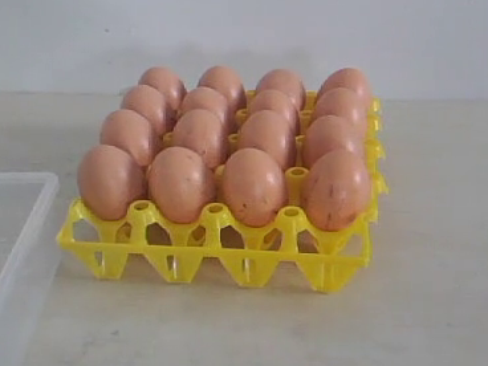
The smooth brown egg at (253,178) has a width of 4.3 centimeters.
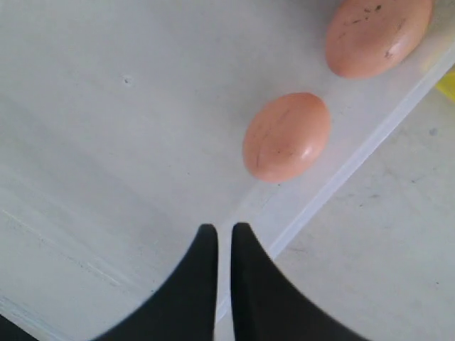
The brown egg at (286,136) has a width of 5.6 centimeters.
